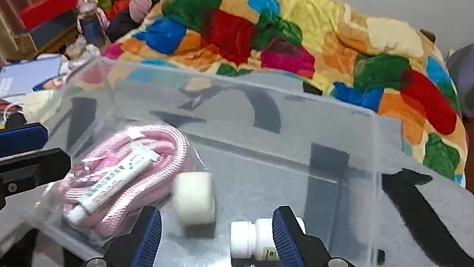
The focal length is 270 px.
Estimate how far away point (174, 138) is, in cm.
22.6
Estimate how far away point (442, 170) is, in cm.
36.9
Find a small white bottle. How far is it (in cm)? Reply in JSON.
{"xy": [248, 241], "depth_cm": 16.3}
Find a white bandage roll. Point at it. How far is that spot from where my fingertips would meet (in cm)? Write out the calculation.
Where the fingertips would meet: pixel (215, 221), depth ≈ 12.9 cm
White bandage roll: pixel (195, 198), depth ≈ 17.5 cm
Forward = object depth - fingertip depth = 17.5 - 12.9 = 4.6 cm
Right of the fingertips ≈ -1.3 cm
Down from the fingertips ≈ -0.3 cm
Straight-line distance = √(forward² + right² + down²) = √(4.6² + (-1.3)² + (-0.3)²) = 4.8 cm
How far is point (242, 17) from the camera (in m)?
0.623
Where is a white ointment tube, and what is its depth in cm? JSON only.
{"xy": [114, 183], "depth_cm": 18.7}
